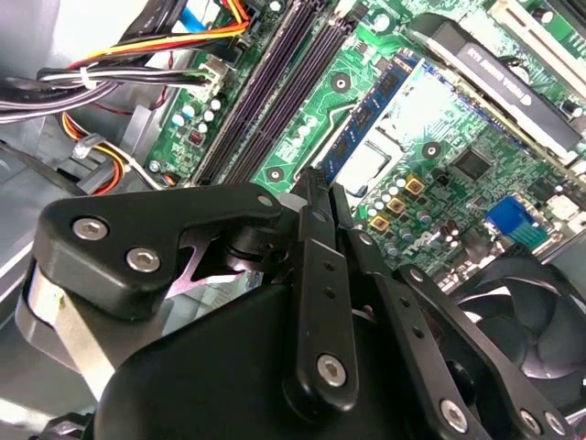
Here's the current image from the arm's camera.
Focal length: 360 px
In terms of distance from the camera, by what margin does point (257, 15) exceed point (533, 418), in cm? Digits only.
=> 10.0
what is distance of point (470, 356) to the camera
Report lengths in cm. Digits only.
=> 9.9
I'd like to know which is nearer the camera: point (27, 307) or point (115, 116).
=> point (27, 307)
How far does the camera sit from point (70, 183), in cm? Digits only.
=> 19.6
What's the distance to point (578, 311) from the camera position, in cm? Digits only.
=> 17.2
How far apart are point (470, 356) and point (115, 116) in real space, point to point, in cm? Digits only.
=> 25.5
